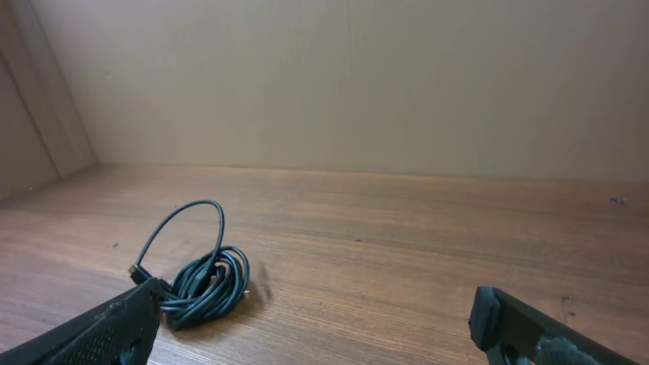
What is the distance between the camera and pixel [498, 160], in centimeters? roughly 56.3 centimeters
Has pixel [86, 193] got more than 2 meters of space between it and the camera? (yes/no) no
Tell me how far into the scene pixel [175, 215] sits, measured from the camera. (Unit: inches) roughly 23.4 inches
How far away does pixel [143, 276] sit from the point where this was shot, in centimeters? roughly 35.4 centimeters
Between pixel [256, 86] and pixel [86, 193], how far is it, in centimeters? roughly 47.3 centimeters
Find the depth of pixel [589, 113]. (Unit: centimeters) roughly 48.6 centimeters
